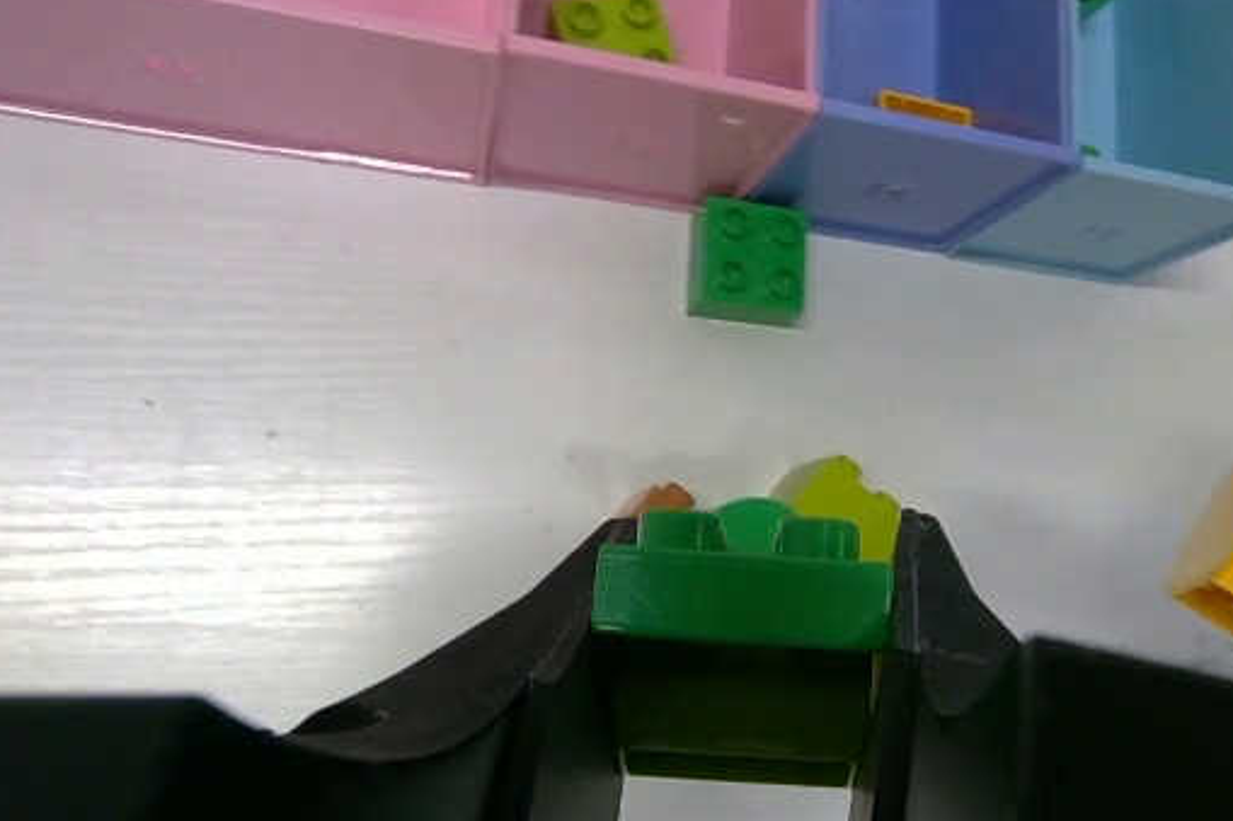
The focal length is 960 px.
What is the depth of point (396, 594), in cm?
25.2
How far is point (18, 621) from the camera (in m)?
0.23
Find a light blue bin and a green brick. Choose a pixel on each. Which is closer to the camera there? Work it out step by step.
Light blue bin: at (1173, 61), depth ≈ 32.0 cm
Green brick: at (749, 248), depth ≈ 27.8 cm
Depths: 27.8 < 32.0
Closer: green brick
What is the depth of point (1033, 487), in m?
0.32
